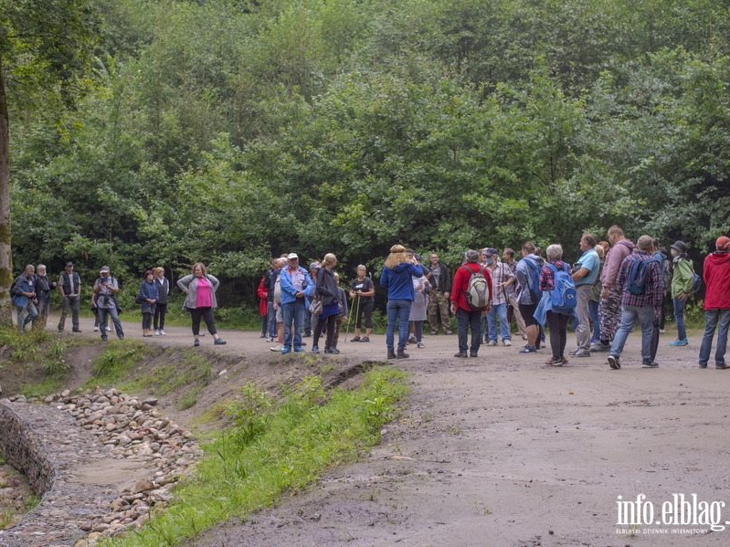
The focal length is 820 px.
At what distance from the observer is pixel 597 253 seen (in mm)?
14389

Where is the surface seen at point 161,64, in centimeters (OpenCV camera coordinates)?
(-895, -919, 3594)

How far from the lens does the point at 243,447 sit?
11112 millimetres

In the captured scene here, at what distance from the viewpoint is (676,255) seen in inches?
616

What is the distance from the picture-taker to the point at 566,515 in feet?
17.6

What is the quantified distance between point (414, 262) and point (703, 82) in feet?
38.5

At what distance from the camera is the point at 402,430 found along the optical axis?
339 inches

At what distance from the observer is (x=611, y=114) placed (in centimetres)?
2844

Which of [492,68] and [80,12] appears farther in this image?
[492,68]

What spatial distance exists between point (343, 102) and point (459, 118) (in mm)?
4299

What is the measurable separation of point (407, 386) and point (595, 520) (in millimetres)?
5669

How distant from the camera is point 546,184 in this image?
24.0m

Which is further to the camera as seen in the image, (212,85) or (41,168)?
(212,85)

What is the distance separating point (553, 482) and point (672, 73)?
82.3ft

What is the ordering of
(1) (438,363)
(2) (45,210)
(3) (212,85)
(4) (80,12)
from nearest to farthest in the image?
(1) (438,363)
(4) (80,12)
(2) (45,210)
(3) (212,85)

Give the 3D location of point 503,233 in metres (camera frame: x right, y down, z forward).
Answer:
(3.75, -1.09, 22.26)

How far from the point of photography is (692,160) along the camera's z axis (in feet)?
73.8

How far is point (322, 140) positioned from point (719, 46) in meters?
12.7

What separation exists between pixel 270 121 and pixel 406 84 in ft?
30.1

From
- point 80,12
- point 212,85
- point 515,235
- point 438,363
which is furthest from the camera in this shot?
point 212,85

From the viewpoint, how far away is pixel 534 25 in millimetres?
34448

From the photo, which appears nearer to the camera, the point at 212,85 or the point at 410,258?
the point at 410,258

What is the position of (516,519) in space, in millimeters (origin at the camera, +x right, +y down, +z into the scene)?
(982, 1592, 5343)
